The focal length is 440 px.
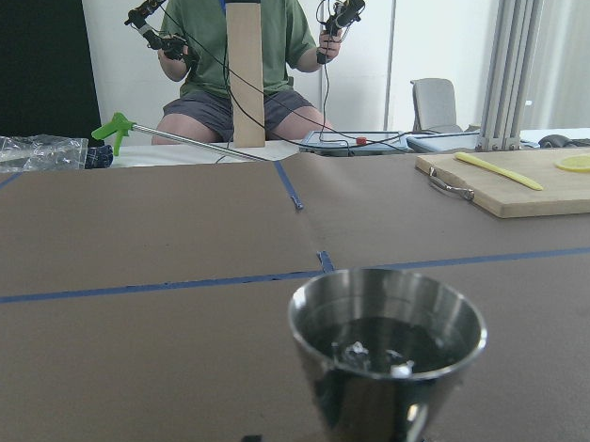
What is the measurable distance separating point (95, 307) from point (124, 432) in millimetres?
132

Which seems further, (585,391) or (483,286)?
(483,286)

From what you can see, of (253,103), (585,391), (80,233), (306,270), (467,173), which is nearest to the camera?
(585,391)

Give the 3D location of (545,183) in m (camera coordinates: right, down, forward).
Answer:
(0.311, -0.046, 0.544)

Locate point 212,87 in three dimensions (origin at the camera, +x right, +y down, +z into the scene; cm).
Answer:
(-31.3, -50.3, 165.5)

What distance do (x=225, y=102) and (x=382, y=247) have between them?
1360 millimetres

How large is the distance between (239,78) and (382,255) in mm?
993

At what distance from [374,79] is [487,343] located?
2616 mm

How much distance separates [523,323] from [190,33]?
1712 millimetres

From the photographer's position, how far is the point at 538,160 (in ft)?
2.149

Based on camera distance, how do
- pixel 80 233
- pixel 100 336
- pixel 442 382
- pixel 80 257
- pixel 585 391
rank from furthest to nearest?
pixel 80 233, pixel 80 257, pixel 100 336, pixel 585 391, pixel 442 382

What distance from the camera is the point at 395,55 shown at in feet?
8.687

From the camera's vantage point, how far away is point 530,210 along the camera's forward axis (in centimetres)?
48.1

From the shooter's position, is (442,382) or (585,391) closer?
(442,382)

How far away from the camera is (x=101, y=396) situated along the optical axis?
0.792ft

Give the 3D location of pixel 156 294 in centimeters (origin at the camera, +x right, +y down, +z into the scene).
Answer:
(-10.8, 5.8, 34.1)

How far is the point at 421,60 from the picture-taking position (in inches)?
105.62

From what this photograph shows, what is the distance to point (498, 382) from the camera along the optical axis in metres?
0.248

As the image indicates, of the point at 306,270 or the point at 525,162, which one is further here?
the point at 525,162

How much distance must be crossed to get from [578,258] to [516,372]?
192mm

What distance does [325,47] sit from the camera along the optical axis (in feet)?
4.861

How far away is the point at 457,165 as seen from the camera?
0.630 meters

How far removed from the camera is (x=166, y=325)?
0.303 m
